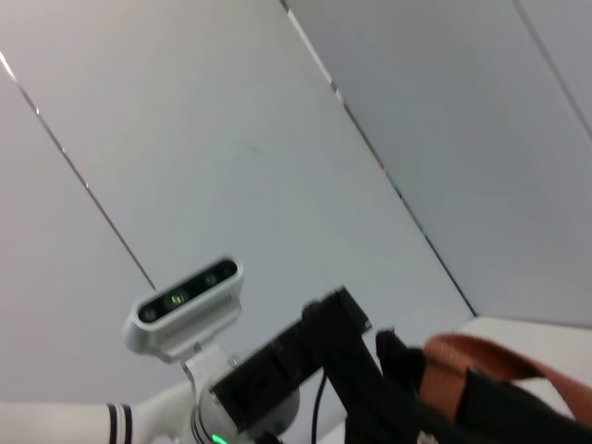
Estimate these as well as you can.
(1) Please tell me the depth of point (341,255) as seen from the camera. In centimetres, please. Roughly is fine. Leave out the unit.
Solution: 96
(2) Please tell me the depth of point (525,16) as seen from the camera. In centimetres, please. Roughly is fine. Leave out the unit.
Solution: 61
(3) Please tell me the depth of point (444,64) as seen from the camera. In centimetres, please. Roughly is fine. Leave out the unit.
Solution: 74
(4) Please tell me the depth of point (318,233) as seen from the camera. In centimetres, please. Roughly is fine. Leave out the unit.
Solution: 95
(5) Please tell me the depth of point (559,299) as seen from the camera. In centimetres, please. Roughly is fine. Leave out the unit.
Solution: 80
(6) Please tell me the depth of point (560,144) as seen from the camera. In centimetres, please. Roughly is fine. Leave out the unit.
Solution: 66
